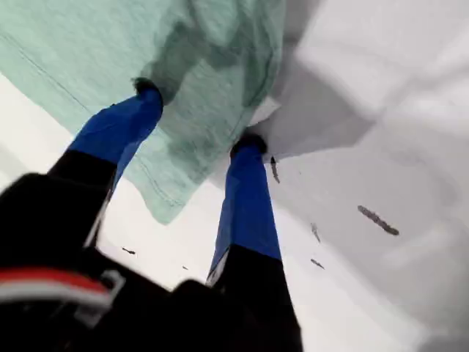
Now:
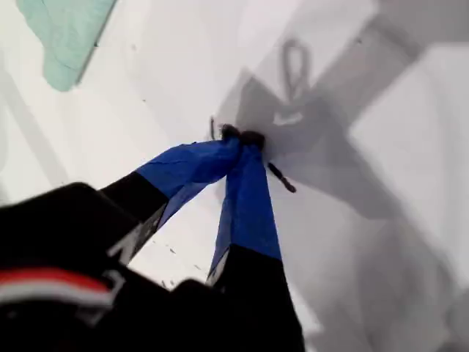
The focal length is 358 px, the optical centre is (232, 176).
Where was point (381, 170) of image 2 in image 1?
[453, 182]
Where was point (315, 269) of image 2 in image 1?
[382, 278]
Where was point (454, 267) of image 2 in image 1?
out of view
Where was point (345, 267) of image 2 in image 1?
[417, 273]
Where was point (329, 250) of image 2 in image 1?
[397, 260]
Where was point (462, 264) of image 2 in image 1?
out of view
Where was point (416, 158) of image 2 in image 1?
out of view
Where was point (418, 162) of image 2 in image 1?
out of view
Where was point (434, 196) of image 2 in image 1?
out of view
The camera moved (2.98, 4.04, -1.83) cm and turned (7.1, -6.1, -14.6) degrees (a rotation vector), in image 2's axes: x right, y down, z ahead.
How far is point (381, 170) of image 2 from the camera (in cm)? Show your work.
Match in image 1: (453, 182)
Lens distortion: small
With the camera's turn undone = (453, 182) rotated by (-7.1, 6.1, 14.6) degrees = (499, 295)
Parallax in y = 295 - 170 = 125 px
Pixels from centre = 295 - 176 = 119 px
Depth = (focal length * move down - pixels from centre * move ahead) / parallax = (358 * 4.04 - 119 * (-1.83)) / 125 = (1446.32 - (-217.77)) / 125 = 1664.09 / 125 = 13.3 cm
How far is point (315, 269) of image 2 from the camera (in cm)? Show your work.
Match in image 1: (382, 278)
Lens distortion: small
With the camera's turn undone = (382, 278) rotated by (-7.1, 6.1, 14.6) degrees = (398, 378)
Parallax in y = 378 - 269 = 109 px
Pixels from centre = 378 - 176 = 202 px
Depth = (focal length * move down - pixels from centre * move ahead) / parallax = (358 * 4.04 - 202 * (-1.83)) / 109 = (1446.32 - (-369.66)) / 109 = 1815.98 / 109 = 16.7 cm
